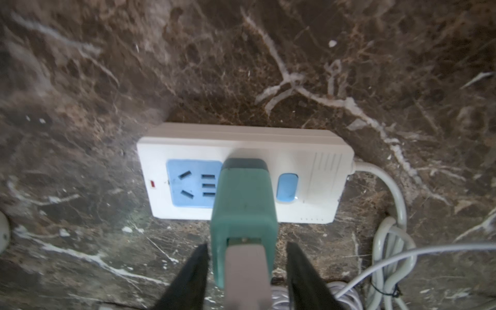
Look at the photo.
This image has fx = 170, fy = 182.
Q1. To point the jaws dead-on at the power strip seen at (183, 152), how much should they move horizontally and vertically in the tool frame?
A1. It's 0.038 metres left and 0.044 metres up in the gripper's frame.

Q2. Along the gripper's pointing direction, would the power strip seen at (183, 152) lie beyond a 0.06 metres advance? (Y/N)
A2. N

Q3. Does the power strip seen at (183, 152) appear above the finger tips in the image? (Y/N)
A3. Y.

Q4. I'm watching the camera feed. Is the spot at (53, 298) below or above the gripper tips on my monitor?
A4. In the camera image, the spot at (53, 298) is below the gripper tips.

